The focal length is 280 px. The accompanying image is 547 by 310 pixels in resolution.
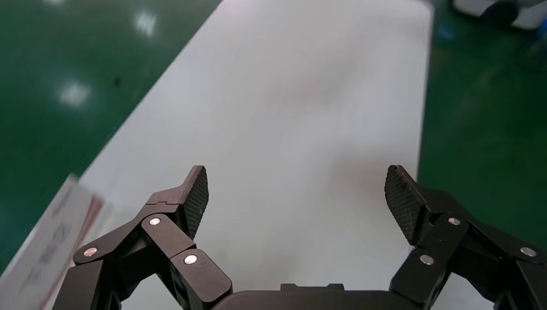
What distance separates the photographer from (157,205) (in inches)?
4.65

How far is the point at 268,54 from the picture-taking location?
0.657 meters

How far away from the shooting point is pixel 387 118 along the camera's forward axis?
23.75 inches

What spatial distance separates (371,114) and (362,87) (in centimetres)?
7.6

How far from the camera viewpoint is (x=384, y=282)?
467 millimetres

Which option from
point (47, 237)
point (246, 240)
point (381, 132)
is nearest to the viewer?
point (47, 237)

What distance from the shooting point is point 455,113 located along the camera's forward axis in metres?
1.618

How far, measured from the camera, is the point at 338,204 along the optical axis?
51.3 cm

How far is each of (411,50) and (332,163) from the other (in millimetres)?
408

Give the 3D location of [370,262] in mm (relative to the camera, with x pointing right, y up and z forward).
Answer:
(164, -178, 477)

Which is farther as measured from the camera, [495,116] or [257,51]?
[495,116]

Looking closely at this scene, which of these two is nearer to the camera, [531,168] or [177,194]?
[177,194]

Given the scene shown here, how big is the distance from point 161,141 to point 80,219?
0.181 metres

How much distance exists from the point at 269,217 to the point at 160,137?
0.820ft

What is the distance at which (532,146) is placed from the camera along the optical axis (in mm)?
1581

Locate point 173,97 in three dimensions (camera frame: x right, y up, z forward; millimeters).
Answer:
(-204, 122, 567)

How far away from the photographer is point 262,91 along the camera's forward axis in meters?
0.604

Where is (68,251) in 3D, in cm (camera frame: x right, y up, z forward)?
(-29.2, -13.2, 39.4)

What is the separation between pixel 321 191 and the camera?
0.520m

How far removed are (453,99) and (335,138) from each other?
1.475m

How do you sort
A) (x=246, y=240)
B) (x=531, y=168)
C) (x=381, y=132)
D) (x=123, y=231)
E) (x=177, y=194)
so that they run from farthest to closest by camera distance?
(x=531, y=168) → (x=381, y=132) → (x=246, y=240) → (x=177, y=194) → (x=123, y=231)

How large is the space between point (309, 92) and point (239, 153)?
0.216 meters
